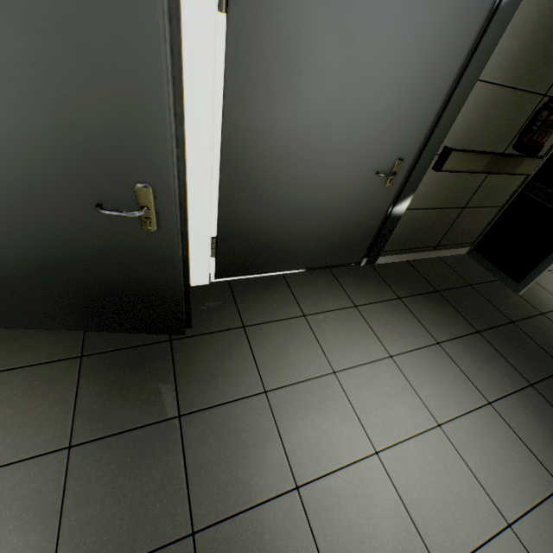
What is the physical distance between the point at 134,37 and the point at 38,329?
5.70ft

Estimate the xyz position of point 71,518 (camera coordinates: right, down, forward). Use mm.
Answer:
(-857, 1012, 1154)

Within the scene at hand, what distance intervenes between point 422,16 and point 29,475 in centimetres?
295

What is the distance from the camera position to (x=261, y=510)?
4.22ft

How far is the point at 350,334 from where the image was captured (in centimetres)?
215

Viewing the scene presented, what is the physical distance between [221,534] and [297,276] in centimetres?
180

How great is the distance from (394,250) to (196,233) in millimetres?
2040

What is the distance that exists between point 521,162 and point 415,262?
1257mm

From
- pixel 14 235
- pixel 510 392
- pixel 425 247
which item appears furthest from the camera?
pixel 425 247

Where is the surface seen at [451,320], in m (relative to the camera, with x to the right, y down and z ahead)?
(1.57, 0.40, 2.48)

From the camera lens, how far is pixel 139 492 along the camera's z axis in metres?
1.25

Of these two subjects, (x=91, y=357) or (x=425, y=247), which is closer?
(x=91, y=357)

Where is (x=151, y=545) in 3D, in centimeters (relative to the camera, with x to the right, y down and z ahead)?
(-52, 111, 114)

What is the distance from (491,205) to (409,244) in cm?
97

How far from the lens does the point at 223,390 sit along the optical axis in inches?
65.2

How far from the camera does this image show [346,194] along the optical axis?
2.13m

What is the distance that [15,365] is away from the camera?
1.54 meters

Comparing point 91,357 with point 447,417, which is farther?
point 447,417

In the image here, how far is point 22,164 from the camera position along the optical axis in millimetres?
1038

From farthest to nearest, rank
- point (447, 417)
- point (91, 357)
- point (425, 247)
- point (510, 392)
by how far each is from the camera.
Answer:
1. point (425, 247)
2. point (510, 392)
3. point (447, 417)
4. point (91, 357)

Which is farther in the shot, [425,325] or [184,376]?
[425,325]

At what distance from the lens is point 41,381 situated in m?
1.51

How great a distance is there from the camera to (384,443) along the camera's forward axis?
1.60 metres
